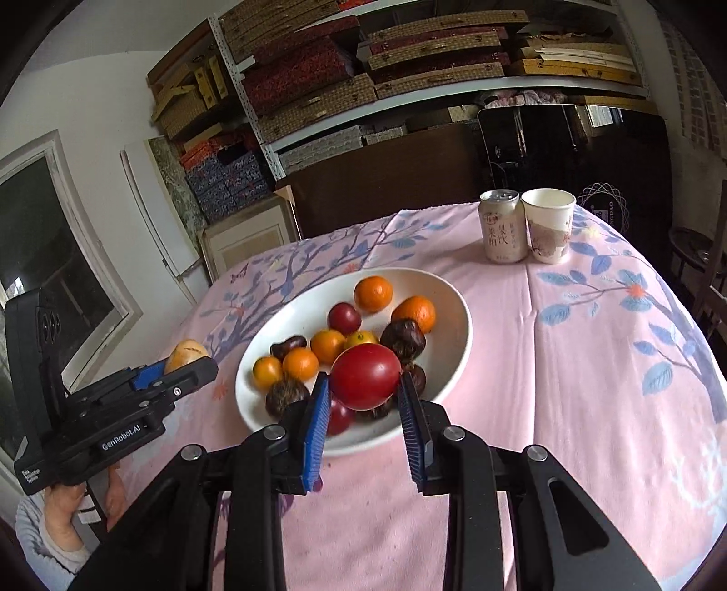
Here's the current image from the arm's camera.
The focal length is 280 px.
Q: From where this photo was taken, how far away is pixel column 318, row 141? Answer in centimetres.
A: 106.8
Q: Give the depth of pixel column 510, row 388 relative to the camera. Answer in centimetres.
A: 20.7
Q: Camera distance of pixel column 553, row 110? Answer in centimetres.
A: 64.7
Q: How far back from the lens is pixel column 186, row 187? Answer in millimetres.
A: 1296
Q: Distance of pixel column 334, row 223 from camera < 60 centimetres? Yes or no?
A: no
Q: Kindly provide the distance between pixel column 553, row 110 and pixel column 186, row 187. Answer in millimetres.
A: 1862
